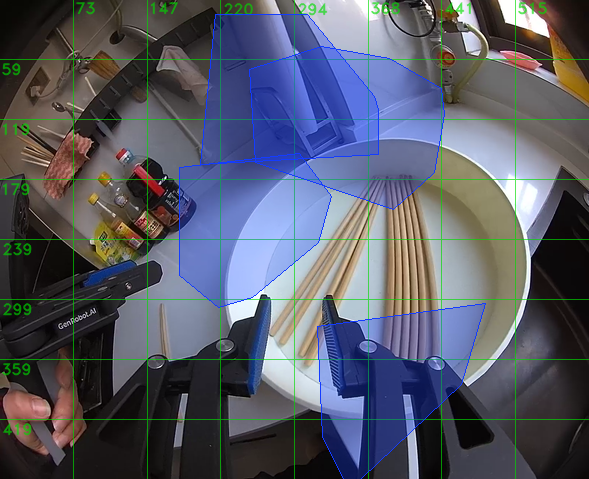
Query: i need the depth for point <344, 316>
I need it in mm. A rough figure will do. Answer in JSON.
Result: {"result_mm": 208}
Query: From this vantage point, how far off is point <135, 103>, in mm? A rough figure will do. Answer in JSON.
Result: {"result_mm": 365}
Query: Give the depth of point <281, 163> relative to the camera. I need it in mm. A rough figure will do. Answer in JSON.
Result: {"result_mm": 485}
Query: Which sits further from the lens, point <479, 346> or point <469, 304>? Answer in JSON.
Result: {"result": "point <469, 304>"}
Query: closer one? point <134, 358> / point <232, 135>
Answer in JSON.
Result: {"result": "point <134, 358>"}
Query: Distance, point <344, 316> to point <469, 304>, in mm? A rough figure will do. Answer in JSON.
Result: {"result_mm": 123}
